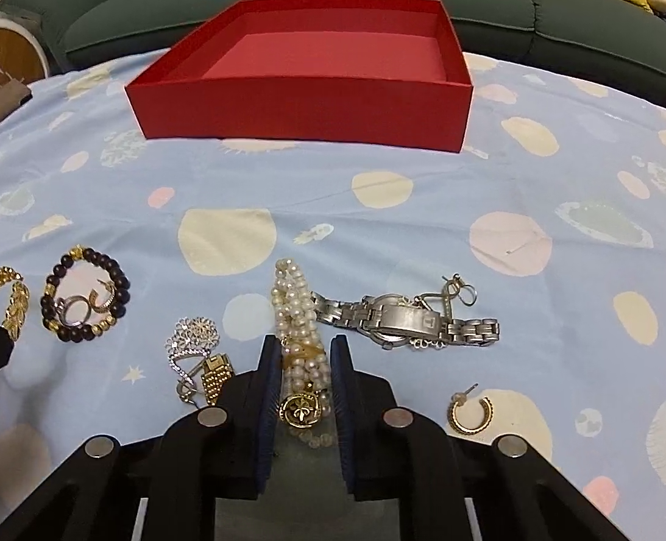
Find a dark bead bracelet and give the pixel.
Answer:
(85,295)

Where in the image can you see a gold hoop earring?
[472,410]

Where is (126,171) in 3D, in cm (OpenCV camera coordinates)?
(-14.9, -7.1, 23.5)

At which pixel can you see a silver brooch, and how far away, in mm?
(195, 337), 156 mm

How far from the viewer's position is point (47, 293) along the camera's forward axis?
0.170 metres

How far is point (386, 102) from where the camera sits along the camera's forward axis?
202mm

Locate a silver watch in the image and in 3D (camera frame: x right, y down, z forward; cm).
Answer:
[402, 322], at (2.8, 2.1, 15.1)

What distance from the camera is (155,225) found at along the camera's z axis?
194 millimetres

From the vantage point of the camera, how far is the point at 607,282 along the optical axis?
6.27 inches

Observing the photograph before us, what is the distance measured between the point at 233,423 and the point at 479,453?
56 mm

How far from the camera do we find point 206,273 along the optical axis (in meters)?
0.177

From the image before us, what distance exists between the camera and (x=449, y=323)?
5.98 inches

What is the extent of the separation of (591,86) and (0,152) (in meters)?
0.660

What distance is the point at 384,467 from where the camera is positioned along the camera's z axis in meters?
0.070

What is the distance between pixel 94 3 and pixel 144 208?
52.53 inches

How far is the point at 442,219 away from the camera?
0.623 feet

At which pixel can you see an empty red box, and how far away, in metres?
[298,109], 0.216 metres

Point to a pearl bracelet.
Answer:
(298,328)

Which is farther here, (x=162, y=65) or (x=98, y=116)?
(x=98, y=116)

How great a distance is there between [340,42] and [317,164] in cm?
21.8

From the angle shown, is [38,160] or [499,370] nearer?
[499,370]

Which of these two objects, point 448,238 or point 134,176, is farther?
point 134,176

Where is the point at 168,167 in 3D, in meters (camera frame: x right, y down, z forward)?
(-0.112, -0.070, 0.232)
